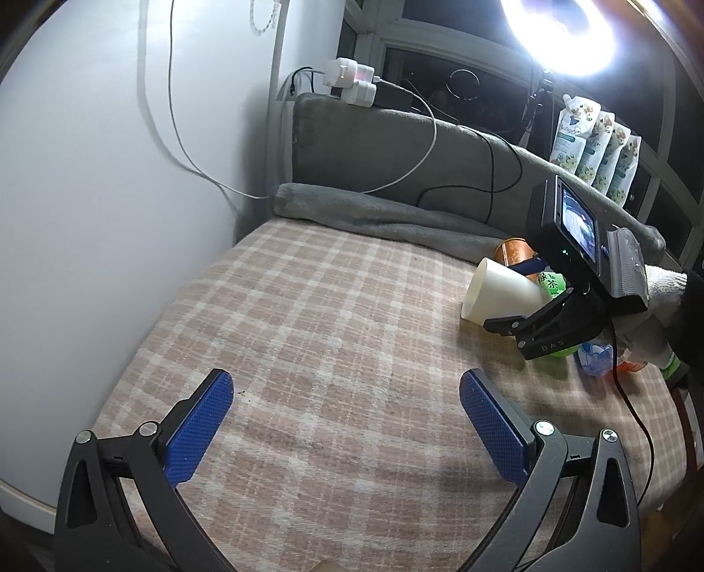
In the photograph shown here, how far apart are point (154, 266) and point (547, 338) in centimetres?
41.2

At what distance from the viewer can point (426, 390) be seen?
0.22m

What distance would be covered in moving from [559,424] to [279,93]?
2.018 ft

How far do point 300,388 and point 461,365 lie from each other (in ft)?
0.51

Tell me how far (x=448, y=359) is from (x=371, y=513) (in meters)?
0.16

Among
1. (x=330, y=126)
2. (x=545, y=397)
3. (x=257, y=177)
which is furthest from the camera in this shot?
(x=257, y=177)

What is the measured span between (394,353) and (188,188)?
1.025ft

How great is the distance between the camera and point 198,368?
20.0 cm

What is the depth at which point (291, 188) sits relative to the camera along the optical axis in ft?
1.31

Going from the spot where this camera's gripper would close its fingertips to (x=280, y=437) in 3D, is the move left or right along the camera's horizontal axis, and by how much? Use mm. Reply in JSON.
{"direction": "left", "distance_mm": 47}

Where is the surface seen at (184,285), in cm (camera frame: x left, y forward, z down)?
(22.4, 32.7, -1.0)

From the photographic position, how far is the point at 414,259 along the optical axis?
0.38 metres

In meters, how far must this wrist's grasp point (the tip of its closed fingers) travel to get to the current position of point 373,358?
0.11

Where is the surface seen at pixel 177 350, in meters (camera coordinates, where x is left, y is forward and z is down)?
(0.155, 0.209, 0.052)

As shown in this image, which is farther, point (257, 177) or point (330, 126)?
point (257, 177)

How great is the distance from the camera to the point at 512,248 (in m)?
0.34

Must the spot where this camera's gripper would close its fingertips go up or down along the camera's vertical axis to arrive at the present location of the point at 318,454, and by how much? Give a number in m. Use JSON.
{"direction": "down", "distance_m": 0.077}

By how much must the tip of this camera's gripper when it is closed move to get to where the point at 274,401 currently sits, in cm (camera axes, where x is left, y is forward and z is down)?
(5.5, 6.1, 4.9)

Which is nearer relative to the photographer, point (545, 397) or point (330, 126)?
point (545, 397)

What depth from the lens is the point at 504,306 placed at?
0.818 feet

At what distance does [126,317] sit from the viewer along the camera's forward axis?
229 millimetres

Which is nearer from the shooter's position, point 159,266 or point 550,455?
point 550,455

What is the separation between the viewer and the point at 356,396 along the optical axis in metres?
0.21

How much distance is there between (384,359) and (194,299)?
0.684 feet

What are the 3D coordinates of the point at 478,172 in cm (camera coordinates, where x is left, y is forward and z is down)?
(-20.6, 36.0, -19.0)

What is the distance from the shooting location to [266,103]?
36.9 cm

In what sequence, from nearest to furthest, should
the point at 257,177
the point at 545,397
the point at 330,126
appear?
the point at 545,397 < the point at 330,126 < the point at 257,177
